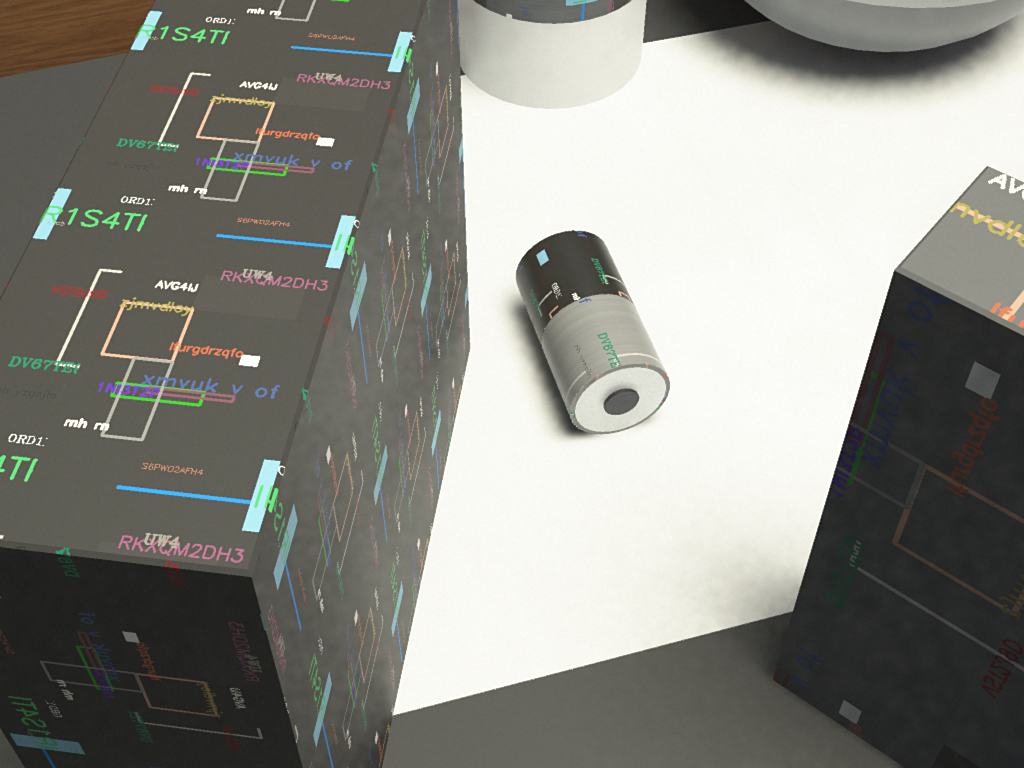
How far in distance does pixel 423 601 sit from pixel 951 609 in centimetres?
15.4

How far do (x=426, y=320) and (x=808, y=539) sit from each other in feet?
0.454

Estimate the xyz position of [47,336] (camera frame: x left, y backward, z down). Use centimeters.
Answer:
(8.3, -24.8, -0.9)

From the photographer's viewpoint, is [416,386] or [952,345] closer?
[952,345]

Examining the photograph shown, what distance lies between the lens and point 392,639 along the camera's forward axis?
1.193 feet

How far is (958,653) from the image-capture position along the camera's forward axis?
12.70 inches

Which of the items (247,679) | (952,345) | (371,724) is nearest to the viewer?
(247,679)

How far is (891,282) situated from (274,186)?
12.1 centimetres

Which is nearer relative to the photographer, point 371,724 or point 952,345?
point 952,345

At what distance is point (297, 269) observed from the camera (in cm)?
25.9

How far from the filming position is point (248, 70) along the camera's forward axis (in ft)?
0.978

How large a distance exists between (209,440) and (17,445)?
32 millimetres

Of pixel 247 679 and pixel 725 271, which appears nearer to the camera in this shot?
pixel 247 679

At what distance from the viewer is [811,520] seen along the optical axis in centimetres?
42.1

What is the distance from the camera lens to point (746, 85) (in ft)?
1.827

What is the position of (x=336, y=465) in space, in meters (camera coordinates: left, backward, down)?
(0.034, -0.271, 0.016)

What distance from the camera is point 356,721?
32.3 cm

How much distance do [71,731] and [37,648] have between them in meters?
0.033

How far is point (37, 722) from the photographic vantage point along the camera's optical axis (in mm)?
270

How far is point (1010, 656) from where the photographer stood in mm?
311

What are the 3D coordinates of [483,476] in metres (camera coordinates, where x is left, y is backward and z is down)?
(0.009, -0.432, 0.029)

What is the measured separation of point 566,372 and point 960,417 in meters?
0.169

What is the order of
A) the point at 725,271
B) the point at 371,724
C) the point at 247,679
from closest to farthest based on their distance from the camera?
1. the point at 247,679
2. the point at 371,724
3. the point at 725,271
